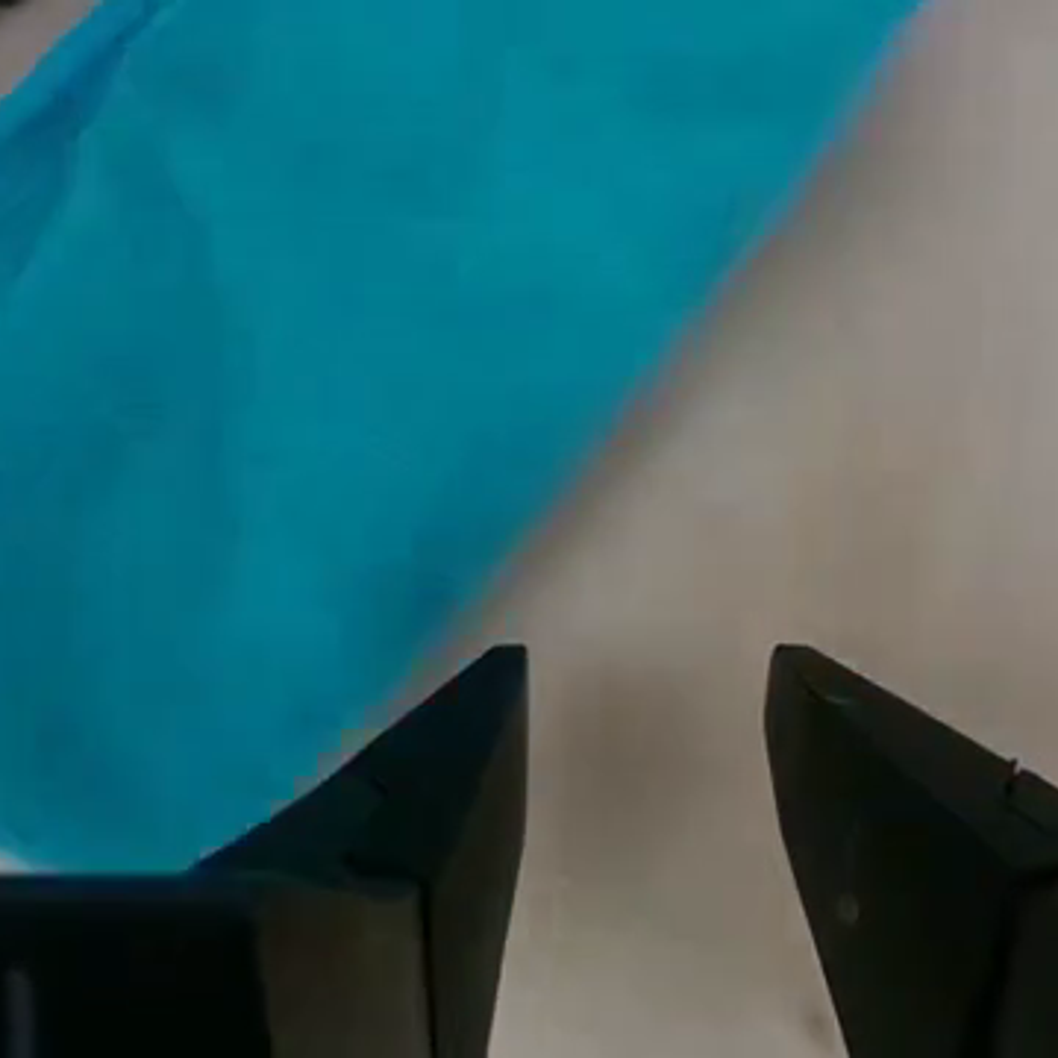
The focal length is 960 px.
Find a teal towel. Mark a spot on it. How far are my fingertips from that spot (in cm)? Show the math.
Where the fingertips would meet: at (649, 705), depth ≈ 11.0 cm
Teal towel: at (204, 365), depth ≈ 12.8 cm
Forward = object depth − fingertip depth = 12.8 − 11.0 = 1.8 cm
Right of the fingertips ≈ -5.8 cm
Down from the fingertips ≈ -4.2 cm
Total distance = √(forward² + right² + down²) = √(1.8² + (-5.8)² + (-4.2)²) = 7.4 cm
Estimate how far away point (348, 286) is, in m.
0.127
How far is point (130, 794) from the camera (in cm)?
12.4
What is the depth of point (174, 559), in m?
0.127
